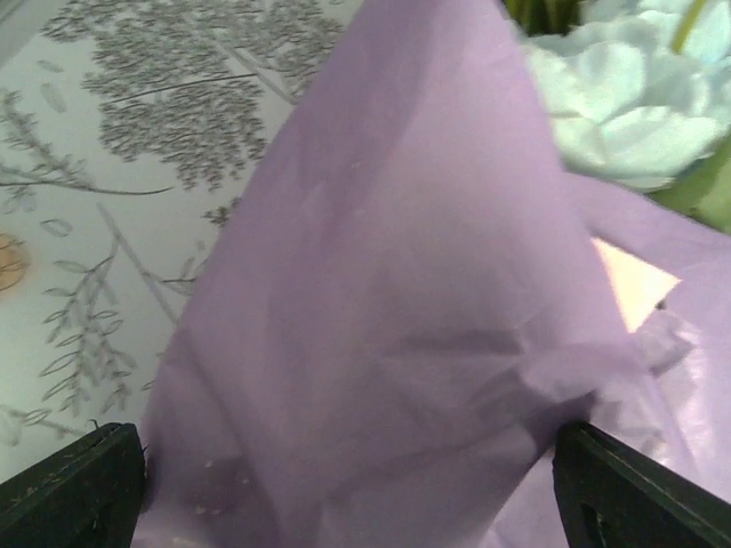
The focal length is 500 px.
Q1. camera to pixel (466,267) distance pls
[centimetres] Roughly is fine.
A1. Roughly 8 centimetres from the viewpoint.

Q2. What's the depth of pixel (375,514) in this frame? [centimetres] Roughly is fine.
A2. Pixel (375,514) sits about 9 centimetres away.

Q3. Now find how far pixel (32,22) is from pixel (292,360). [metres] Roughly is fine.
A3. Close to 0.14 metres.

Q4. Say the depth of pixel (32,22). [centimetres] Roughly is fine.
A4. About 14 centimetres.

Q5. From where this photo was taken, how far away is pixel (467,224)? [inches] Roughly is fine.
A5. Estimated at 3 inches.

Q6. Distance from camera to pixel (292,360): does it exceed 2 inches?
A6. Yes.

